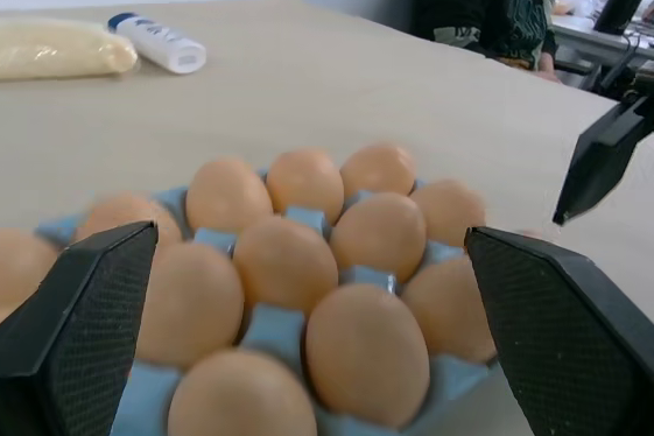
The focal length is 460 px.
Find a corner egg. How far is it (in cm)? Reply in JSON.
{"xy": [367, 354], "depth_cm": 14.0}
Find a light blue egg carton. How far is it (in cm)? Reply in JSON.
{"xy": [155, 384], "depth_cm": 13.3}
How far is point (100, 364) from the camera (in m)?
0.07
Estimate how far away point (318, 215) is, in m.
0.21
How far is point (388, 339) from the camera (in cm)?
14.3
